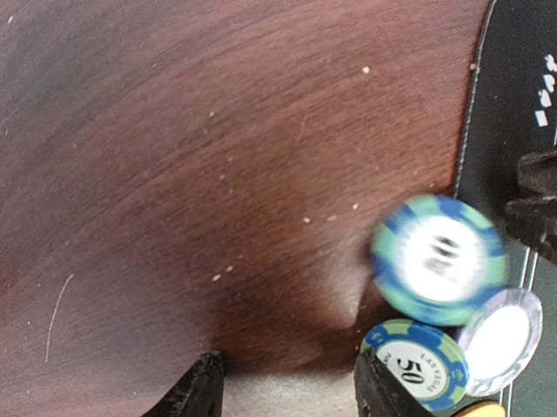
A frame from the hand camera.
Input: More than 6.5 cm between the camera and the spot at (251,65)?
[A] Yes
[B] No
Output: [A]
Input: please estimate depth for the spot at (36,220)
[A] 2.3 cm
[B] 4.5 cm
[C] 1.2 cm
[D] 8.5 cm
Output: [D]
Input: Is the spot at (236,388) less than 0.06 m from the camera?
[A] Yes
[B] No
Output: [B]
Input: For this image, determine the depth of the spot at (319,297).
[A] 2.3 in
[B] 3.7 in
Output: [B]
